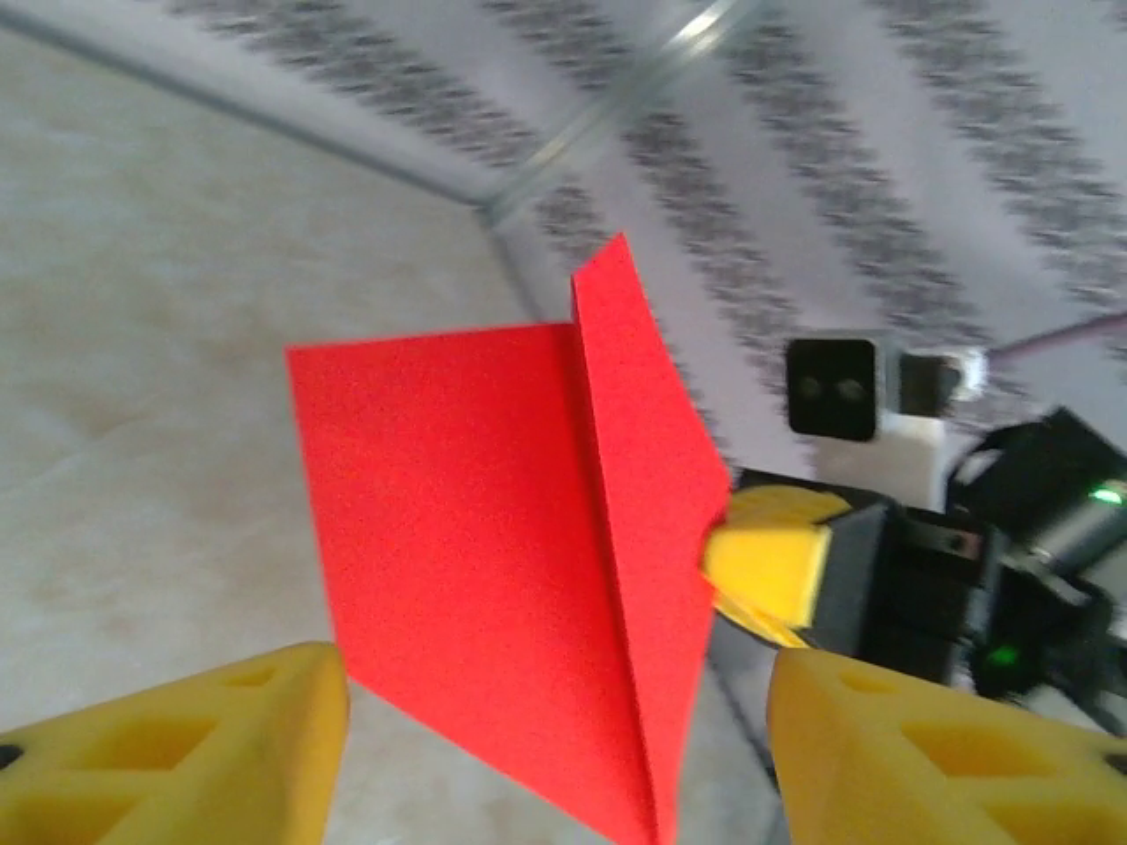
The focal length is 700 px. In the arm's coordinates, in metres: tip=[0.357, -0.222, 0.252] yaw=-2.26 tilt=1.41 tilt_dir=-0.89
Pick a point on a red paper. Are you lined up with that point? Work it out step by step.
Red paper: at (511, 546)
Going straight down, the gripper lands: below the picture
Error right in the picture ~ 0.049 m
Error up in the picture ~ 0.086 m
Picture right, in the arm's axes = (cos(yaw), sin(yaw)) = (cos(-2.26), sin(-2.26)) = (-0.636, -0.772)
Picture up, in the arm's axes = (-sin(yaw), cos(yaw)) = (0.772, -0.636)
Move = error right * picture right + error up * picture up = 0.049 * (-0.636, -0.772) + 0.086 * (0.772, -0.636) = (0.035, -0.093) m
New position = tip + move = (0.357, -0.222) + (0.035, -0.093) = (0.392, -0.315) m
Distance to move = sqrt(0.035**2 + (-0.093)**2) = 0.099 m
Lined up (within 0.02 m)? 0.099 >= 0.02, so no
